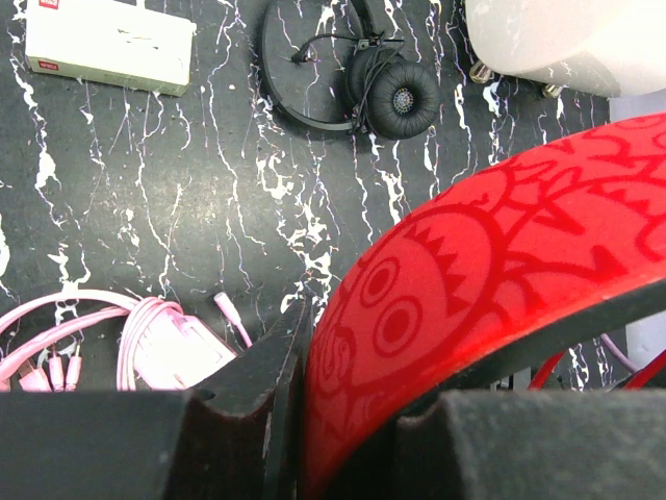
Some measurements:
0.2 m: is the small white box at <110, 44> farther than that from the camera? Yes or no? yes
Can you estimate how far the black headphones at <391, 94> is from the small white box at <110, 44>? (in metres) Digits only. 0.232
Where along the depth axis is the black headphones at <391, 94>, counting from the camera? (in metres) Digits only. 0.410
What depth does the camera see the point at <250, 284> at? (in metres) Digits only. 0.419
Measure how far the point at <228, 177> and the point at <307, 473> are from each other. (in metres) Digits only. 0.361
